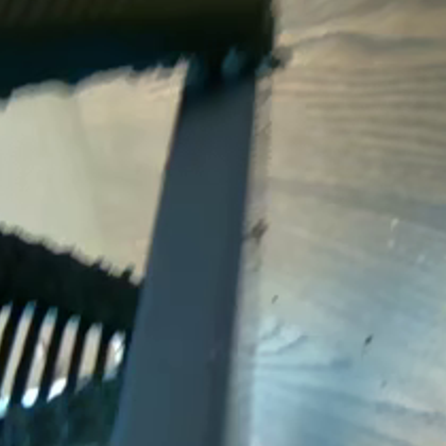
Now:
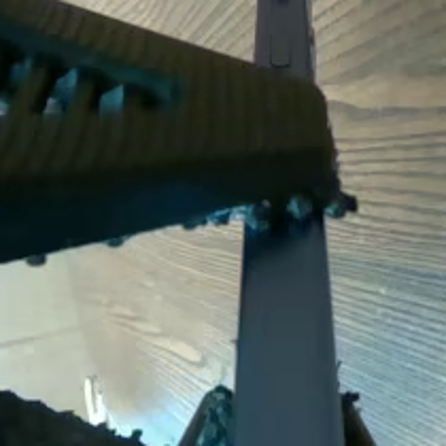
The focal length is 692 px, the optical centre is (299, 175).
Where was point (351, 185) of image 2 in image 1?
[367, 118]
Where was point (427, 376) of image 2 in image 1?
[436, 307]
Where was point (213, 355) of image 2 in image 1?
hidden
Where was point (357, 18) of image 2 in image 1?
out of view
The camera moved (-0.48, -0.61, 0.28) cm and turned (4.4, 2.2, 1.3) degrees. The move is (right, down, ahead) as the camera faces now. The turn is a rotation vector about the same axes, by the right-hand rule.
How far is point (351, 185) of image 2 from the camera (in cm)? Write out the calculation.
Match in image 1: (367, 118)
Lens distortion: small
With the camera's turn undone = (367, 118) rotated by (-4.4, -2.2, -1.3) degrees = (339, 170)
Shift in y = 170 - 185 = -15 px
Pixels from centre = 170 - 175 = -5 px
Depth = (focal length * move down - pixels from centre * move ahead) / shift = (692 * (-0.61) - (-5) * 0.28) / (-15) = (-422.12 - (-1.4)) / (-15) = -420.72 / (-15) = 28.0 cm
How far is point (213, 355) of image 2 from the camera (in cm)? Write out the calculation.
Match in image 1: hidden, so can't triangulate
Estimated depth: about 47.3 cm
